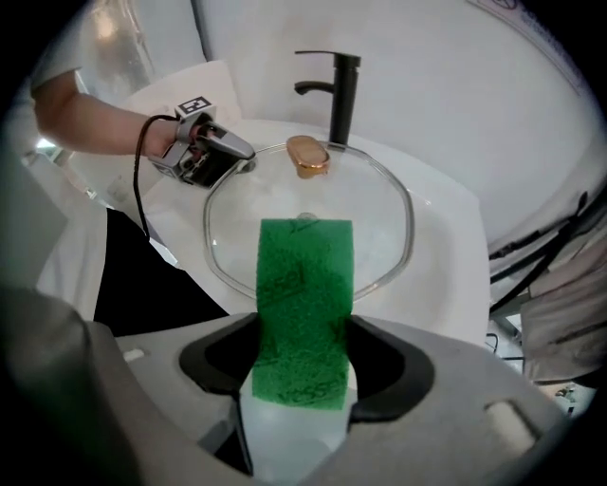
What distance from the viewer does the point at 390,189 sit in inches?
8.31

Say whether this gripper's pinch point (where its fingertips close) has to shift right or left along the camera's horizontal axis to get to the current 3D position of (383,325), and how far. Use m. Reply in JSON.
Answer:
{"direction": "right", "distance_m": 0.056}

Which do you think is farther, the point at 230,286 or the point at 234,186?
the point at 234,186

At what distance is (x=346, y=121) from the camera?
0.213 metres

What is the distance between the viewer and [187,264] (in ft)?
0.506

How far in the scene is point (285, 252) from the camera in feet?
0.334

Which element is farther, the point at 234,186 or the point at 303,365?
the point at 234,186

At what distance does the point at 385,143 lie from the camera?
0.850ft

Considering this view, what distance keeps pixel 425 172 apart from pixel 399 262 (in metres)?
0.219

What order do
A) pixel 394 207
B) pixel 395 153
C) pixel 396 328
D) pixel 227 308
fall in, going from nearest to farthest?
pixel 396 328 < pixel 227 308 < pixel 394 207 < pixel 395 153

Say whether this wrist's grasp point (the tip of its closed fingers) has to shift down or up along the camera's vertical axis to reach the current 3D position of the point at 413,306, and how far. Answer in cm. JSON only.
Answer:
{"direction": "down", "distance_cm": 2.3}

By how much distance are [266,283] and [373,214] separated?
0.171 m

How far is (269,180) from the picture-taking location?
230mm

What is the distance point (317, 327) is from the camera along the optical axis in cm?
9.4

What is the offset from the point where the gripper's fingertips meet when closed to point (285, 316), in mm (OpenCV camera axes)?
(-7, 1, -12)

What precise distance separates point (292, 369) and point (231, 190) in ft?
0.822

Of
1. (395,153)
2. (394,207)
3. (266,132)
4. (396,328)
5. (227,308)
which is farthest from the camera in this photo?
(266,132)

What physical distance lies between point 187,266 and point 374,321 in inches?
8.30

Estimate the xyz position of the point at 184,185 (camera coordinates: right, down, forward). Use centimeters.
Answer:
(-24.1, -11.0, 22.6)

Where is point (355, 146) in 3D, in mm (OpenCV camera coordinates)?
(105, -198, 262)

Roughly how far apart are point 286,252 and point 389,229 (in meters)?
0.153

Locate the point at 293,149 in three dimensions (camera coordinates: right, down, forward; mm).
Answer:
(-12, -90, 128)

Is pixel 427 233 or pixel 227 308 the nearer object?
pixel 227 308

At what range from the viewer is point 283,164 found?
0.248 metres

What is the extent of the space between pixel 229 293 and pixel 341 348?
4.90 inches

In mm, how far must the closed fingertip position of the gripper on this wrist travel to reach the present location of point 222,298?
90

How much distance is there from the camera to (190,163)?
18.3cm
